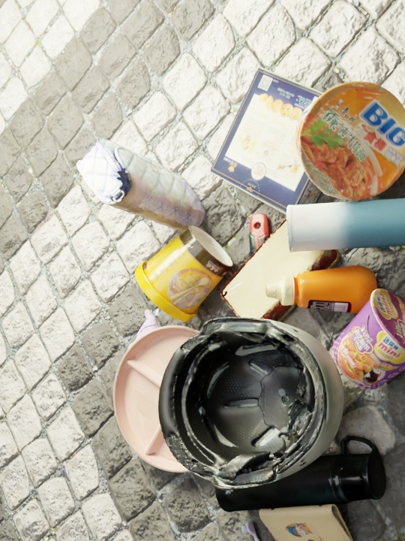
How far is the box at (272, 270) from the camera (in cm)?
99.9
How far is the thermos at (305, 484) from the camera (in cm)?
97.1
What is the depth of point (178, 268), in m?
1.02
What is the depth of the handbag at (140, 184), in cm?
109.1
